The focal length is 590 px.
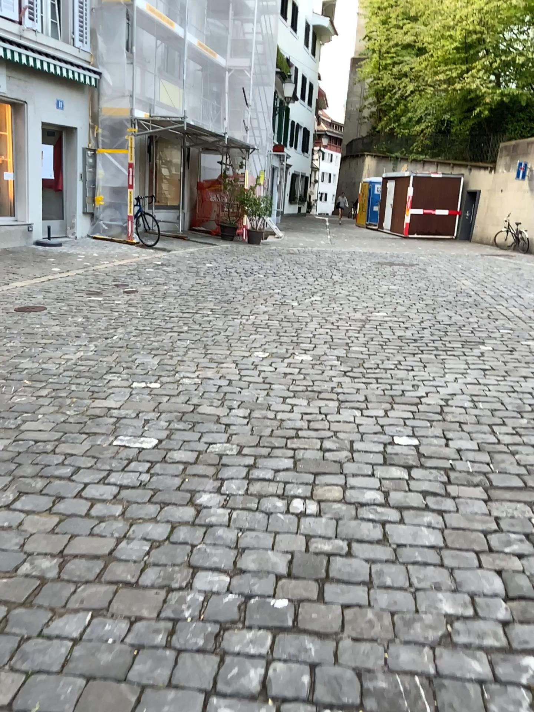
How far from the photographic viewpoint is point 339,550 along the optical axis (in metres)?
2.17

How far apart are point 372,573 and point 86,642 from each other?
37.6 inches

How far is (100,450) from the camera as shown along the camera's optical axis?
2.94 meters

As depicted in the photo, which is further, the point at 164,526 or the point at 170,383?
the point at 170,383

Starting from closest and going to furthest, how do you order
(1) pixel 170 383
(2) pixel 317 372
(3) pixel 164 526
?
(3) pixel 164 526, (1) pixel 170 383, (2) pixel 317 372

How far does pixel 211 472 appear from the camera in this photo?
2.74m

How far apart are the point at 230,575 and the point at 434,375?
8.56 feet

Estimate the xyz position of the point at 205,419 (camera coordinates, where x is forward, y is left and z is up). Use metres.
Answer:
(3.35, 0.35, -0.38)

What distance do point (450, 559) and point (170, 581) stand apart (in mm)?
1002

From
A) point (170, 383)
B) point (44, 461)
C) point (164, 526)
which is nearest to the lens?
point (164, 526)

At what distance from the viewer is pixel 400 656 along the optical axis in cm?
168

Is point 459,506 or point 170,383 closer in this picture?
point 459,506

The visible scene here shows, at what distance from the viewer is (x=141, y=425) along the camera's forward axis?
10.6 ft

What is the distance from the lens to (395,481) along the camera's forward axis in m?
2.69

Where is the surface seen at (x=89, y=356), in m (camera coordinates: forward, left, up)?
(4.48, 1.36, -0.02)

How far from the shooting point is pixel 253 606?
187cm

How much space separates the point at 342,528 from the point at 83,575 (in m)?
0.97

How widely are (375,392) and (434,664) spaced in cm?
229

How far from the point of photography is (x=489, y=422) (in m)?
3.37

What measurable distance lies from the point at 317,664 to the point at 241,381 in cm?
248

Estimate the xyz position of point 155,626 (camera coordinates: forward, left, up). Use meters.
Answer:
(1.78, 0.34, -0.82)

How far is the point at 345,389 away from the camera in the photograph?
12.8 feet
